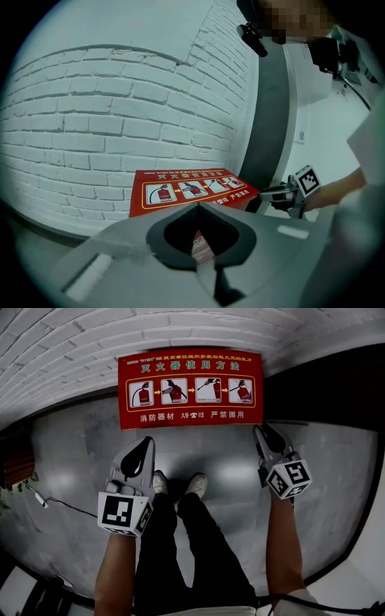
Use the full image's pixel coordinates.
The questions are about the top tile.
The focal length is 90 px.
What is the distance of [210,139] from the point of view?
0.401 metres

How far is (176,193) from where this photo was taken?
0.623 feet

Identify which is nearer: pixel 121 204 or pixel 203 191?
pixel 203 191

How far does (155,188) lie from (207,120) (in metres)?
0.322

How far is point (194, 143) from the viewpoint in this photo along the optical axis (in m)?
0.373

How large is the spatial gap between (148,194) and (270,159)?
521 mm

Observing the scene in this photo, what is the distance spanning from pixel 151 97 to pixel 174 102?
79 millimetres

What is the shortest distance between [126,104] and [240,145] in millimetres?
557

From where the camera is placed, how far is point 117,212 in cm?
28.8

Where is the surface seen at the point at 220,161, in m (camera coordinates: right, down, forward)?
(0.142, 0.035, 0.470)

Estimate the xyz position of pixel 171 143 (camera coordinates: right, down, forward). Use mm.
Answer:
(-81, -43, 329)

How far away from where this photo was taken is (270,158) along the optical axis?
373 millimetres

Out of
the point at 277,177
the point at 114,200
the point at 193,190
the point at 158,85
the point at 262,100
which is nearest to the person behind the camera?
the point at 193,190

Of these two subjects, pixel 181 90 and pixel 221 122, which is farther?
pixel 221 122

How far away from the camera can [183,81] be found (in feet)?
0.916

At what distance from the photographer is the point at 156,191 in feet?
0.592

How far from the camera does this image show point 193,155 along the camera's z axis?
15.13 inches
